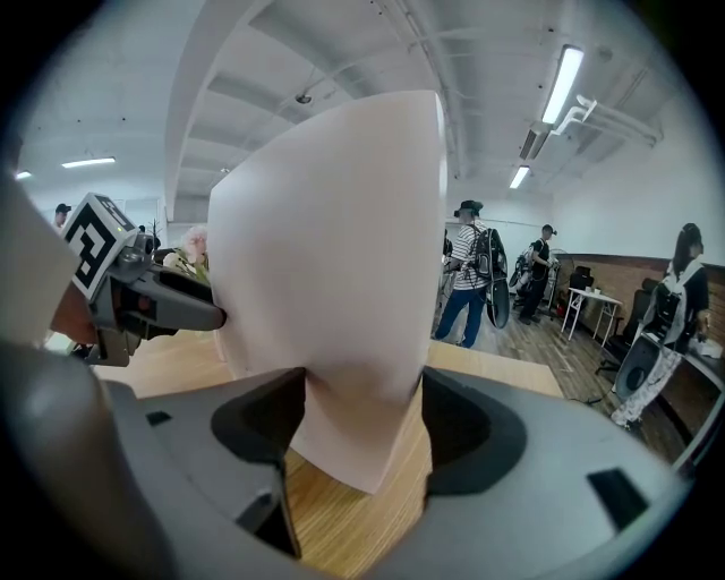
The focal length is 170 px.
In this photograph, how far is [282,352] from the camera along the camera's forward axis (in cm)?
10.1

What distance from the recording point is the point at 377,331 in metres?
0.068

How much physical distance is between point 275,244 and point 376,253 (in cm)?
6.2

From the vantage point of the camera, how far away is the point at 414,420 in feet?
0.730

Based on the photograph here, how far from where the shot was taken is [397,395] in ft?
0.227

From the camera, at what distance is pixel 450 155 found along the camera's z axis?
3.199 m

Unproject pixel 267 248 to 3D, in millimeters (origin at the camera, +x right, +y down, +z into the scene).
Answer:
(-57, -23, 94)

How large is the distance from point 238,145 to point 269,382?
5.253 meters

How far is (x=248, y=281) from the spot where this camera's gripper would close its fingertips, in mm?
92

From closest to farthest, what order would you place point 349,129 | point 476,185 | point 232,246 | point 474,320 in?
point 349,129 < point 232,246 < point 474,320 < point 476,185

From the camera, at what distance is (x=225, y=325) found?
134 millimetres

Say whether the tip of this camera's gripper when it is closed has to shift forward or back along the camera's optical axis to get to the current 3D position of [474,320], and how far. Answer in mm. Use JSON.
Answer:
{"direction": "forward", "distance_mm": 1403}

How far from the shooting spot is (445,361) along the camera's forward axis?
371 mm

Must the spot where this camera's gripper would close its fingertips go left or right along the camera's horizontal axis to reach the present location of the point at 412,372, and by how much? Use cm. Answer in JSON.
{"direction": "right", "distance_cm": 2.9}

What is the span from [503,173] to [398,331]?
19.137 ft

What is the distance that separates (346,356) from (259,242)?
0.085 metres

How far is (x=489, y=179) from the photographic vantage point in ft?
12.024

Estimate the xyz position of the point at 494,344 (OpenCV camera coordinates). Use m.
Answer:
(1.667, 0.736, 1.765)

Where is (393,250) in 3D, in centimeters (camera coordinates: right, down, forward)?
(1.2, -1.3, 6.1)

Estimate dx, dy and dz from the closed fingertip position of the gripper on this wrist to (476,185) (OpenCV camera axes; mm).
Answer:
(3320, -2981, 3853)

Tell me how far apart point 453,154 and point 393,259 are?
4731 millimetres

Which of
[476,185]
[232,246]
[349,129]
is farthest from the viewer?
[476,185]

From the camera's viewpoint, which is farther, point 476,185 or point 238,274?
point 476,185

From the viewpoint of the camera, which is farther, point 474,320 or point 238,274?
point 474,320

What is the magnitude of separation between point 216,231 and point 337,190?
0.430 ft

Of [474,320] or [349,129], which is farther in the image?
[474,320]

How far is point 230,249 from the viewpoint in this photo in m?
0.113
